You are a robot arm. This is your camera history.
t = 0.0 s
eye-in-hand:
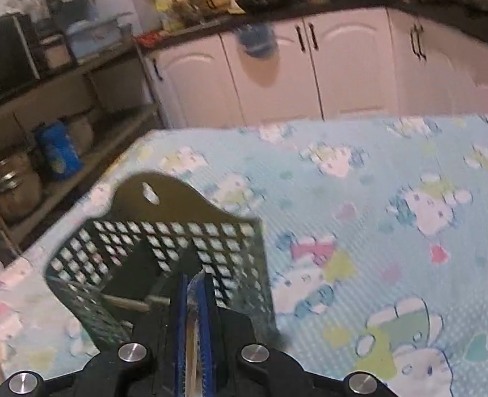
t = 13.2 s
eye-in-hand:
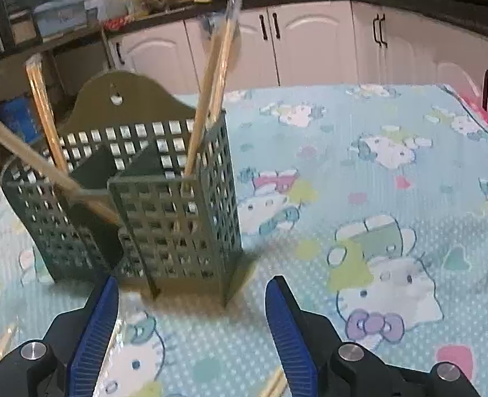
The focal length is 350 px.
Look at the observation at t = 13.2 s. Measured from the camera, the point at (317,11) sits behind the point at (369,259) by 1194mm.
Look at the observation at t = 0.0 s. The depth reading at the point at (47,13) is 1062mm.
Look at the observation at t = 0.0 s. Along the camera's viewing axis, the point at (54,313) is 368mm out.
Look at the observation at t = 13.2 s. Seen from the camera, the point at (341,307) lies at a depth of 231mm.
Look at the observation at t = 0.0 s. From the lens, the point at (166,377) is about 73mm away.
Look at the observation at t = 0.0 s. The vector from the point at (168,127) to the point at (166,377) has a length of 1887mm.
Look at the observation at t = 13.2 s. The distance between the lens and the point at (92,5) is 1530mm.
